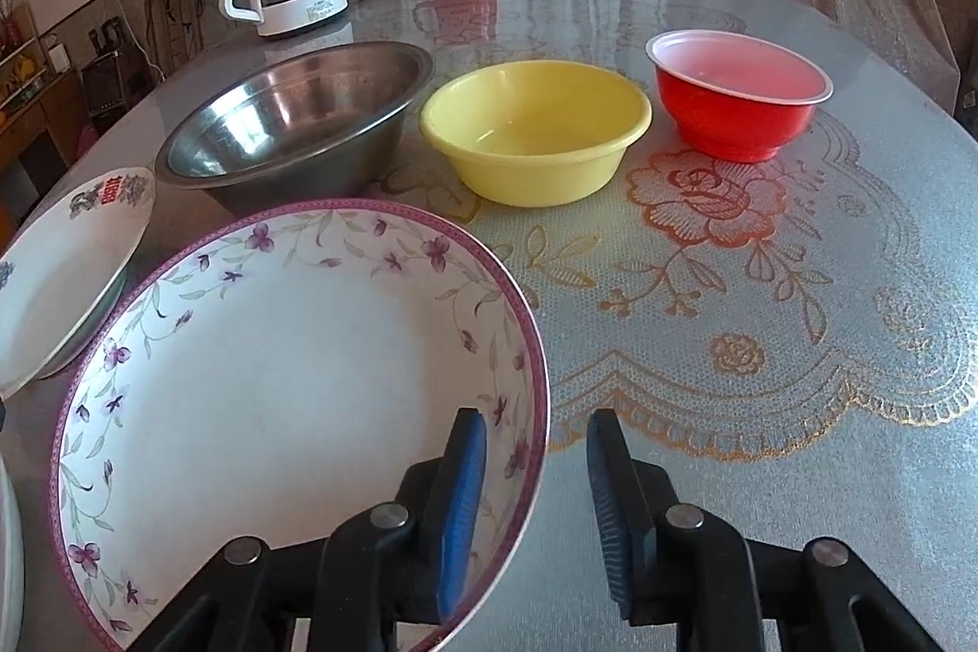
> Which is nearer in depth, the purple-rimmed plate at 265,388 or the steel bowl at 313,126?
purple-rimmed plate
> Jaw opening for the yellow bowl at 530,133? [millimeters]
101
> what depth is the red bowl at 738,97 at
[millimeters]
216
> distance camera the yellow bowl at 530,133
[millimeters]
279
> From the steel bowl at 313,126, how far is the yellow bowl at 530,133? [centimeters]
14.6
